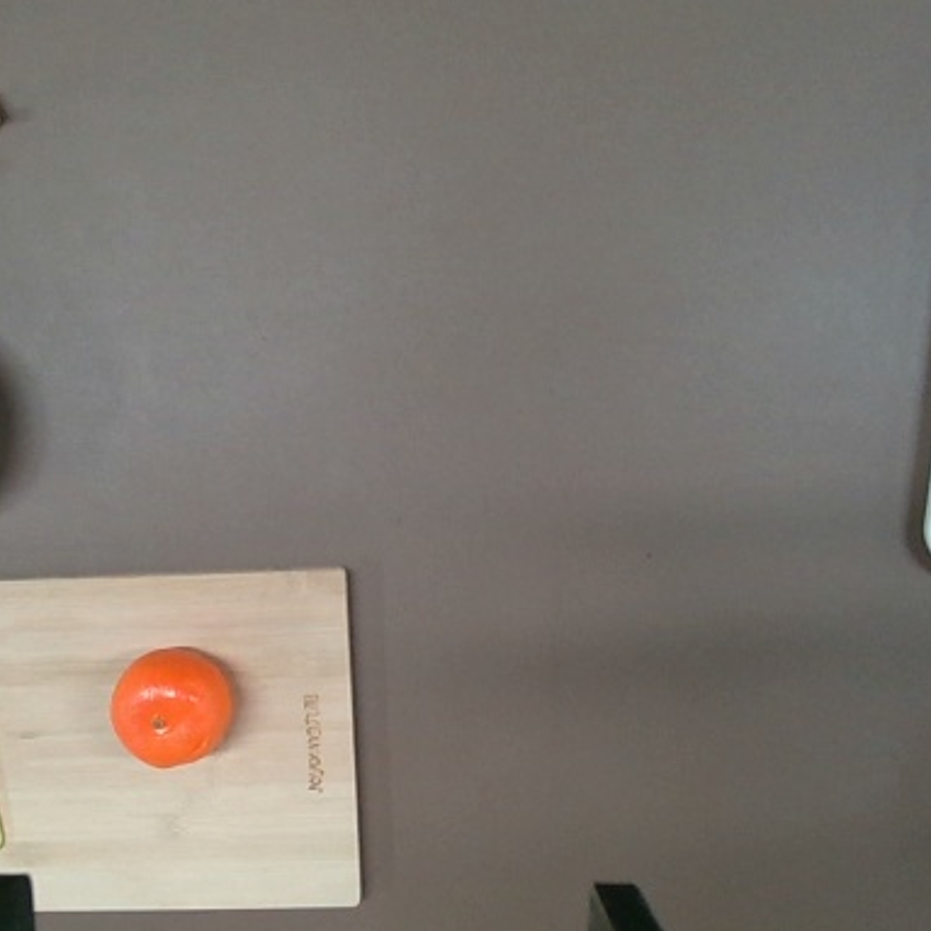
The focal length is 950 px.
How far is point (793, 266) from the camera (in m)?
0.592
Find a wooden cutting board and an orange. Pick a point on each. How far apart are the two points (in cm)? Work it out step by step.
Wooden cutting board: pixel (254, 825), depth ≈ 65.0 cm
Orange: pixel (173, 701), depth ≈ 57.9 cm
Offset across the image ≈ 10.3 cm
Depth offset = 65.0 - 57.9 = 7.1 cm
Distance = √(offset across the image² + depth offset²) = √(10.3² + 7.1²) = 12.5 cm
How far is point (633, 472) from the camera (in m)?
0.616
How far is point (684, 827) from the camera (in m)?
0.654
